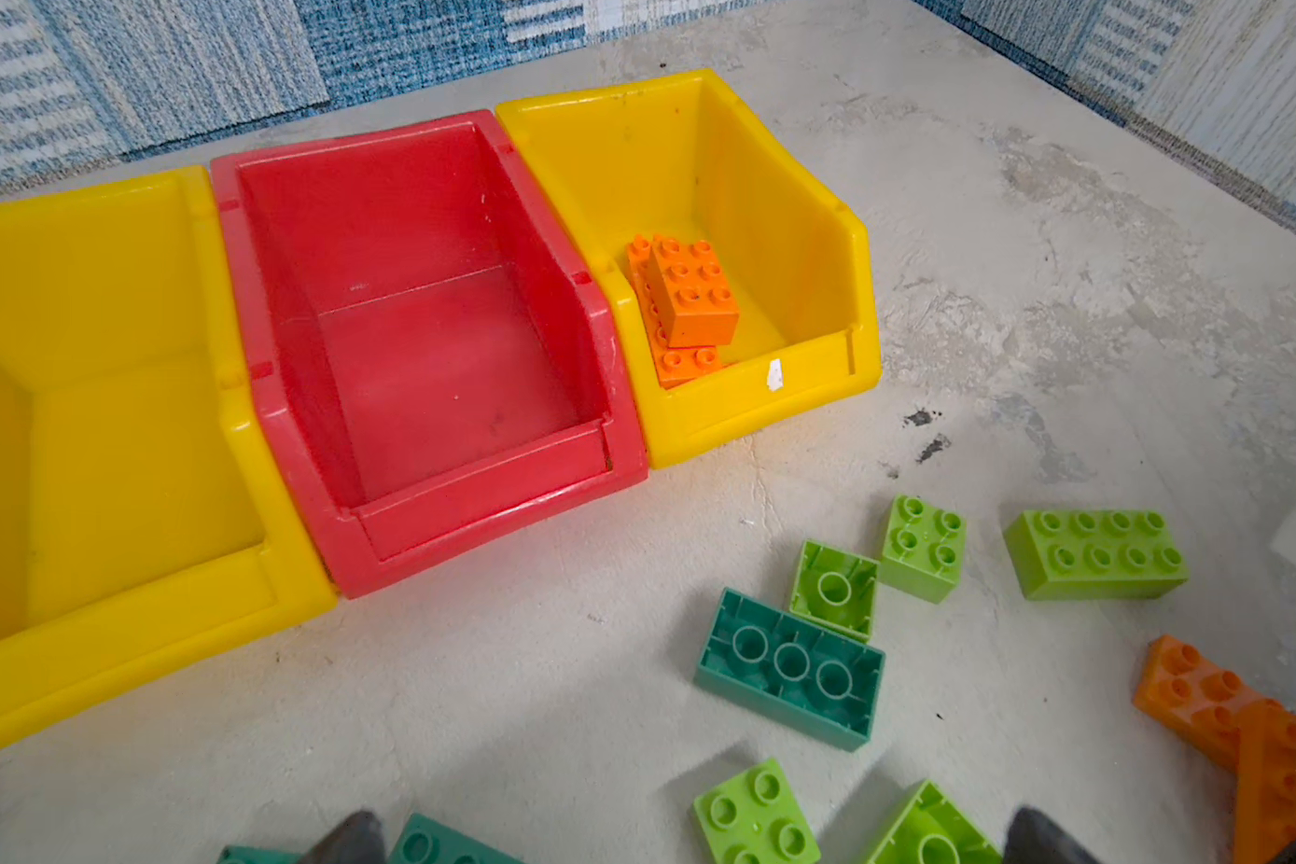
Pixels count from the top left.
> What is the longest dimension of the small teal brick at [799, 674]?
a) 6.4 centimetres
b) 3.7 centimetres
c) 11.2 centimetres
a
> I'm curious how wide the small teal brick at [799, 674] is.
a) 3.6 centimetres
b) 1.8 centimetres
a
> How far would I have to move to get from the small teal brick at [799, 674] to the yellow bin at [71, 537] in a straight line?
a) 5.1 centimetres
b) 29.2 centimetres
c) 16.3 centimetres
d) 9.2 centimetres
b
